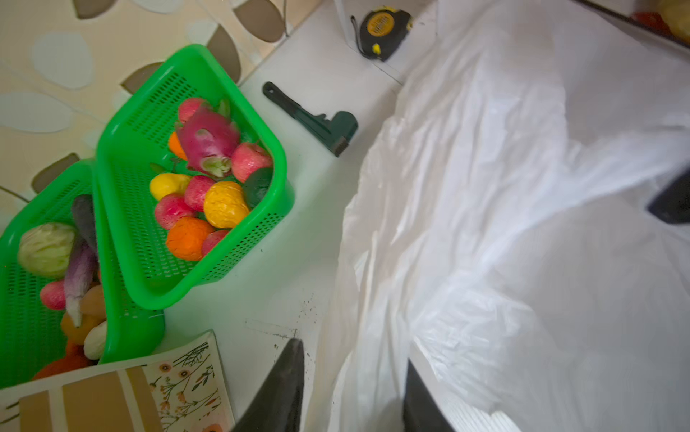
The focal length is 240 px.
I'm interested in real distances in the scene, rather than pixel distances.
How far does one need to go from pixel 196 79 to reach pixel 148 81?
0.077 m

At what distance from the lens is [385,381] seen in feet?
0.259

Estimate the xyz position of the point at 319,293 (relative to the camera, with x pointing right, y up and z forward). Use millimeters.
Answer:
(-34, -99, 330)

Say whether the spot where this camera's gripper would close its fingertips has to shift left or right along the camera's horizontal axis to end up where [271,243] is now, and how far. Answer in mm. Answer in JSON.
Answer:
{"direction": "left", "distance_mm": 114}

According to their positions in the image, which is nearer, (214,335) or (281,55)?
(214,335)

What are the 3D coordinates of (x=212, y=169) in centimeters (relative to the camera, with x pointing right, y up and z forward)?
(-20.3, 6.7, 36.9)

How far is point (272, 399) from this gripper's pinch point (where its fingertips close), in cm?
3.6

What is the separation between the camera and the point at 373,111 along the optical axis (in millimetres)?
377

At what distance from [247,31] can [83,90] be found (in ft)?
0.948

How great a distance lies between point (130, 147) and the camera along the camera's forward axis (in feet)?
1.474

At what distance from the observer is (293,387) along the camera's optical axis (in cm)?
7.5

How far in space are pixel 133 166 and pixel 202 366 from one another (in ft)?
1.181

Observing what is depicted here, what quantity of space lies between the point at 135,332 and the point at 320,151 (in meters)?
0.357

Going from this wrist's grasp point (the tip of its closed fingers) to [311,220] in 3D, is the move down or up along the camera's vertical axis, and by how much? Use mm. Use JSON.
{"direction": "up", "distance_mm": 44}

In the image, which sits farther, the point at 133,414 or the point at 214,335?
the point at 214,335

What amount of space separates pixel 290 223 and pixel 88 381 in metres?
0.269

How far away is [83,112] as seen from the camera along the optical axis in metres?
0.410

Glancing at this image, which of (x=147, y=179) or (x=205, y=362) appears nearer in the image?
(x=205, y=362)

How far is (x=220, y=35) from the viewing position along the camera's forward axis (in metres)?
0.453

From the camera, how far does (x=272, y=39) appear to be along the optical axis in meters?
0.509

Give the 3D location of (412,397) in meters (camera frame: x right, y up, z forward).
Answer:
(0.018, -0.045, 0.064)

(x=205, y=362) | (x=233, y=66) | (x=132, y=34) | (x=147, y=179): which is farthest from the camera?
(x=233, y=66)

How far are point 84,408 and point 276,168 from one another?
29.5 cm

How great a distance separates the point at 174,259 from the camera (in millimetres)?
376

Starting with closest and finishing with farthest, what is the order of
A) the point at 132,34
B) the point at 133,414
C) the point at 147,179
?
the point at 133,414 → the point at 132,34 → the point at 147,179

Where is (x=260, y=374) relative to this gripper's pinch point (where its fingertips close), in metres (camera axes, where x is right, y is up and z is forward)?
(-0.113, -0.151, 0.232)

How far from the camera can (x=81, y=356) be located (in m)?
0.384
